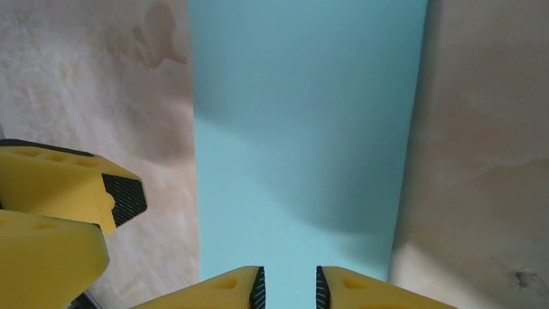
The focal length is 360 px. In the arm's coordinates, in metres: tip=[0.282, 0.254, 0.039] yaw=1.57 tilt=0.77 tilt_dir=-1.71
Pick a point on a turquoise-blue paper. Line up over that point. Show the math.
Turquoise-blue paper: pixel (308, 17)
Where the gripper would land: (353, 236)
Gap right in the picture ≈ -0.018 m
Gap up in the picture ≈ 0.066 m
Picture right, in the arm's axes = (cos(yaw), sin(yaw)) = (cos(1.57), sin(1.57)) = (0.001, 1.000)
Picture up, in the arm's axes = (-sin(yaw), cos(yaw)) = (-1.000, 0.001)
Move = gap right × picture right + gap up × picture up = -0.018 × (0.001, 1.000) + 0.066 × (-1.000, 0.001) = (-0.066, -0.018) m
Goal = tip + move = (0.282, 0.254) + (-0.066, -0.018) = (0.216, 0.236) m
Length of the move = √((-0.066)² + (-0.018)²) = 0.068 m
Already lined up (within 0.02 m)? 0.068 ≥ 0.02, so no
